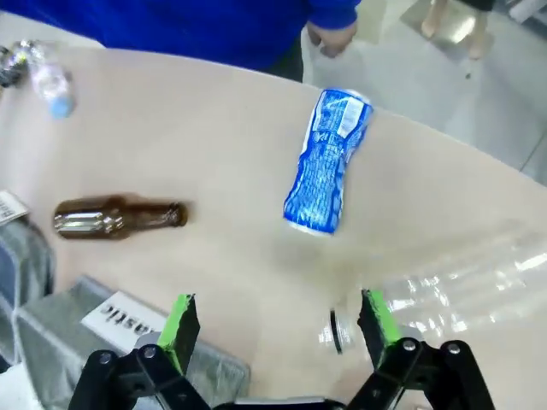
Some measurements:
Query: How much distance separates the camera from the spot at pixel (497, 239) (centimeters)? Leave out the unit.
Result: 26.0
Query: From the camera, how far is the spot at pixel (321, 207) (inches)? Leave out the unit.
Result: 10.0
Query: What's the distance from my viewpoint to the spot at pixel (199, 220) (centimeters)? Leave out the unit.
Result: 33.5
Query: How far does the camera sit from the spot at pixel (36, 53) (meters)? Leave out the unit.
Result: 0.370
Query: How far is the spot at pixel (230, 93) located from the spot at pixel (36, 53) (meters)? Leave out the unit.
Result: 0.395
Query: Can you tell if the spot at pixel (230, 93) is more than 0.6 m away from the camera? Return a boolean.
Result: False
